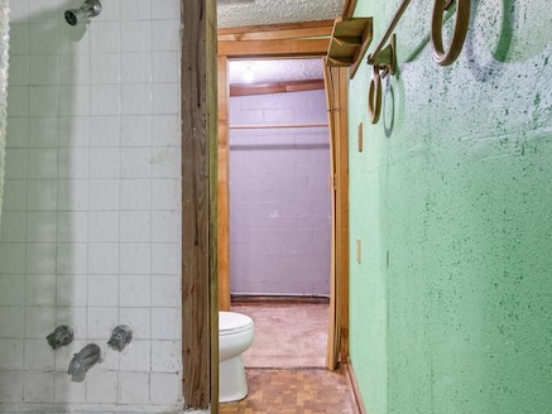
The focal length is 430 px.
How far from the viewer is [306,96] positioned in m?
4.39

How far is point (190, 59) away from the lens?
51.5 inches

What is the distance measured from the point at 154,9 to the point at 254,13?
148cm

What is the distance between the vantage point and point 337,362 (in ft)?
9.03

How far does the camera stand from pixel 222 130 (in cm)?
289

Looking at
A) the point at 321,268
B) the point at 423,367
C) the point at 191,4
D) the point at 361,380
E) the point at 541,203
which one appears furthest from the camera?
the point at 321,268

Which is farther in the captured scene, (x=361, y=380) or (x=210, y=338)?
(x=361, y=380)

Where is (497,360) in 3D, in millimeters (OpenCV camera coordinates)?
(359, 249, 708)

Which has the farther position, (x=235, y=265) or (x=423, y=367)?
(x=235, y=265)

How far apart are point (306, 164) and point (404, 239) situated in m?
3.16

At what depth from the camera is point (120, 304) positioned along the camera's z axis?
1343mm

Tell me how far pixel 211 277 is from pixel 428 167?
726mm

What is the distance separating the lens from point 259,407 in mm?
2269

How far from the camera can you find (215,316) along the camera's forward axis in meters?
1.40

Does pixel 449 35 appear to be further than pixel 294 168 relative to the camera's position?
No

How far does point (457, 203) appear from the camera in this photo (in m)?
0.87

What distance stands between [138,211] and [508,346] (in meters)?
1.05

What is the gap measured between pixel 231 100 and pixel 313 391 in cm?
304

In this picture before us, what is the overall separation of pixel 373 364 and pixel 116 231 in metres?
1.16

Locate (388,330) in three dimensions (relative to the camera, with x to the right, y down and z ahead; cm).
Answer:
(39, 42, 150)

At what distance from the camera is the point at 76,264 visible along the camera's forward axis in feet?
4.44

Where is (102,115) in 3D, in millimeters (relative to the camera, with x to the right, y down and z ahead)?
(-539, -286, 1344)

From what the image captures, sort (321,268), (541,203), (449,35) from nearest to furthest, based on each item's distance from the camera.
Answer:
1. (541,203)
2. (449,35)
3. (321,268)
